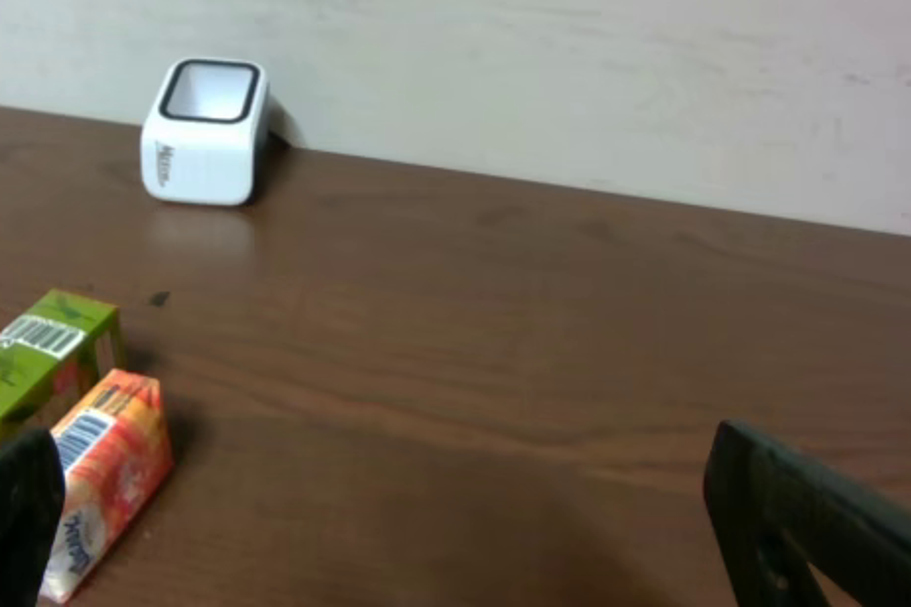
If the true camera distance of the white scanner were mistakenly recorded as the distance of the orange plastic-wrapped packet located at <111, 436>, would the recorded value for the orange plastic-wrapped packet located at <111, 436> be too high or too low?
too high
In an upside-down mirrored copy of this picture, flipped only top to bottom, which half holds the orange plastic-wrapped packet located at <111, 436>: left or right?
left
With y pointing up, when moving the mouse from the white scanner to the orange plastic-wrapped packet located at <111, 436>, is the vertical offset positive or negative?
negative
When adding a border on one side to centre the white scanner, which side gets the border, right or left?
left
In OpenGL-style texture coordinates with v = 0 at the bottom of the image, which has the smaller v, the orange plastic-wrapped packet located at <111, 436> or the white scanner?
the orange plastic-wrapped packet
If the camera's view of one object were obstructed by the other after lining them up, which would be getting obstructed, the white scanner or the orange plastic-wrapped packet located at <111, 436>?
the white scanner
